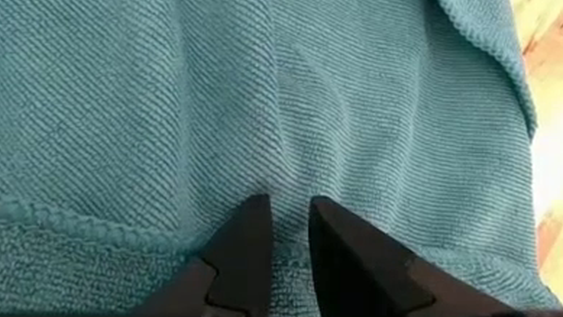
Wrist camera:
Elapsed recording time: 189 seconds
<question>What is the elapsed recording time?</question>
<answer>The elapsed recording time is 189 seconds.</answer>
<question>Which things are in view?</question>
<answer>A teal cloth, dark gripper fingers and a light wood-toned surface.</answer>
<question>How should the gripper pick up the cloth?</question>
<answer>It should pinch a raised fold or edge of the cloth gently between its fingers and lift slowly.</answer>
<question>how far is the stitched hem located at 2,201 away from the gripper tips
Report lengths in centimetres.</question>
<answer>Something like 6.3 cm.</answer>
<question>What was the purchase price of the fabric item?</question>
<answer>The purchase price cannot be determined from the photo.</answer>
